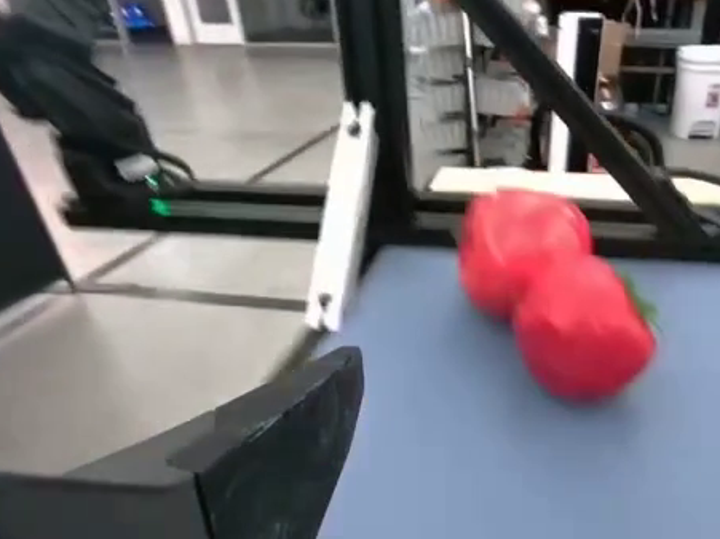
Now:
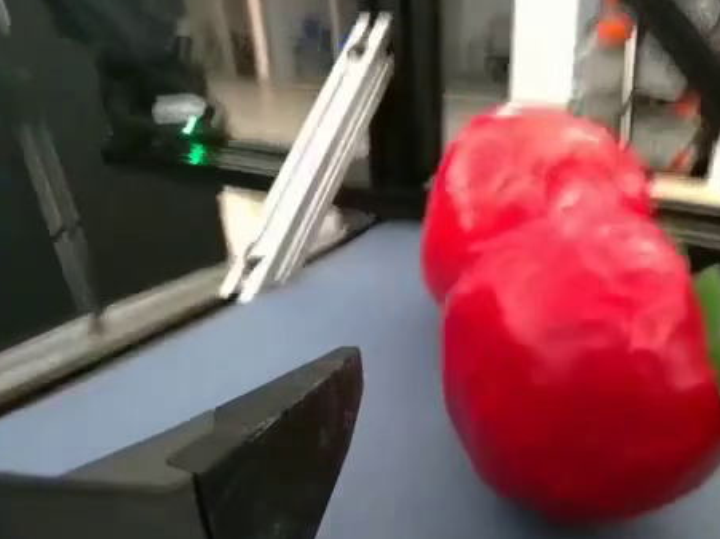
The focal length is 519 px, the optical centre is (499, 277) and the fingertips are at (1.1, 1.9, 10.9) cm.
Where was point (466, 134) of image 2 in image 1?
[483, 209]
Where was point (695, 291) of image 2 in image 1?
[627, 292]
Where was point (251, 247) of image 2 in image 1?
[317, 291]
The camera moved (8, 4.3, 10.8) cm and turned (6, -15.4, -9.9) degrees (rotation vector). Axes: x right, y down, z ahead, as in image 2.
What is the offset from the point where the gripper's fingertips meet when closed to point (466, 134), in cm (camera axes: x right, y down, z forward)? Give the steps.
In image 1: (483, 209)
Lens distortion: small
Corrected for the turn = (483, 209) rotated by (-6, 15.4, 9.9) degrees = (631, 273)
Shift in x = 631 - 466 = 165 px
Pixels from centre = 631 - 499 = 132 px
Depth = (focal length × move right - pixels from centre × move ahead) / shift = (519 × 8 - 132 × 10.8) / 165 = (4152 - 1425.6) / 165 = 2726.4 / 165 = 16.5 cm
Right of the camera = (x - centre x) × depth / focal length = (466 - 499) × 16.5 / 519 = -1.0 cm
Down from the camera = (y - centre y) × depth / focal length = (134 - 277) × 16.5 / 519 = -4.5 cm
Offset = (right, down, depth) - fingertips = (-1.0, -4.5, 16.5) - (1.1, 1.9, 10.9) = (-2.1, -6.4, 5.6) cm
Between the fingers? no
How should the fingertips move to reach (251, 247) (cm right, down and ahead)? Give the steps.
In image 1: (317, 291)
Lens distortion: small
Corrected for the turn = (317, 291) rotated by (-6, 15.4, 9.9) degrees = (458, 325)
Shift in x = 458 - 251 = 207 px
Pixels from centre = 458 - 499 = -41 px
Depth = (focal length × move right - pixels from centre × move ahead) / shift = (519 × 8 - (-41) × 10.8) / 207 = (4152 - (-442.8)) / 207 = 4594.8 / 207 = 22.2 cm
Right of the camera = (x - centre x) × depth / focal length = (251 - 499) × 22.2 / 519 = -10.6 cm
Down from the camera = (y - centre y) × depth / focal length = (247 - 277) × 22.2 / 519 = -1.3 cm
Offset = (right, down, depth) - fingertips = (-10.6, -1.3, 22.2) - (1.1, 1.9, 10.9) = (-11.7, -3.2, 11.3) cm
Between the fingers? no
